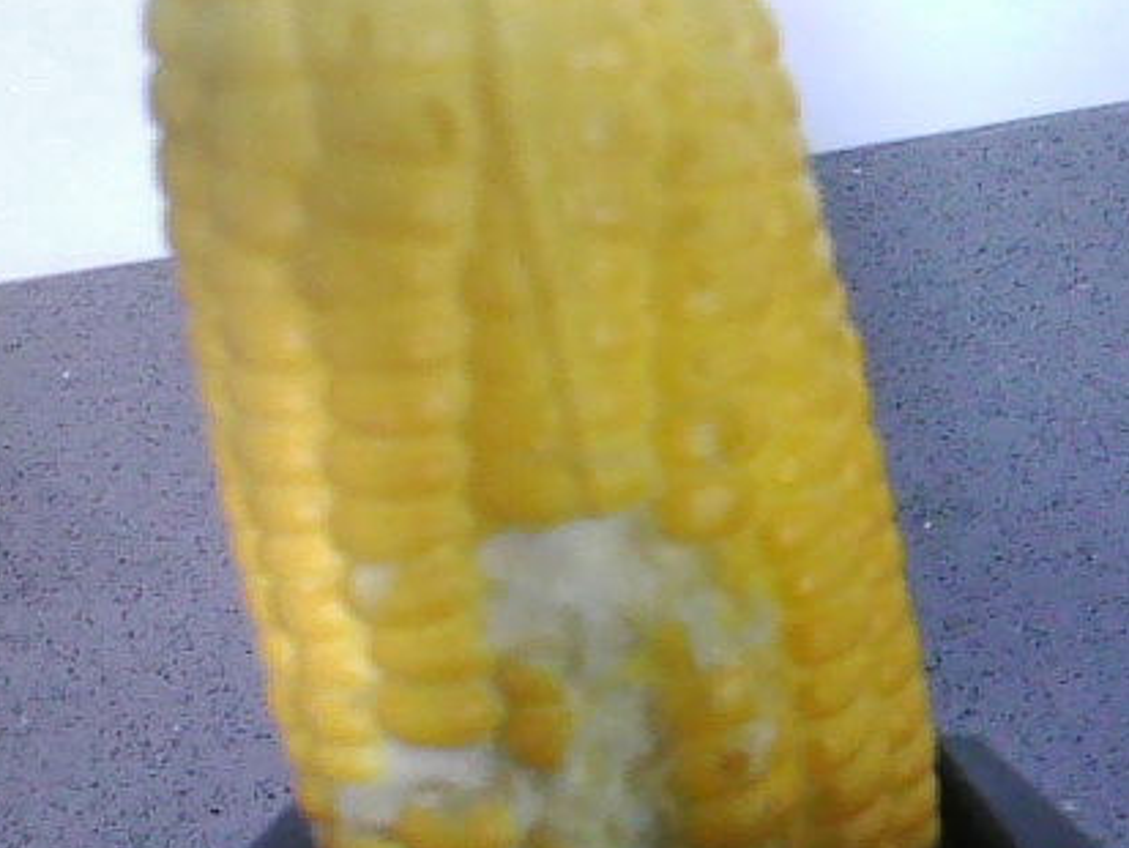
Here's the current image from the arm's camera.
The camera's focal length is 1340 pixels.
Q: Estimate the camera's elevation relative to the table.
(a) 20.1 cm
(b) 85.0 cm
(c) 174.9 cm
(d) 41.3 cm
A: (d)
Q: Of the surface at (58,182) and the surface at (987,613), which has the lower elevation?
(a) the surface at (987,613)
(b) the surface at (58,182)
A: (a)
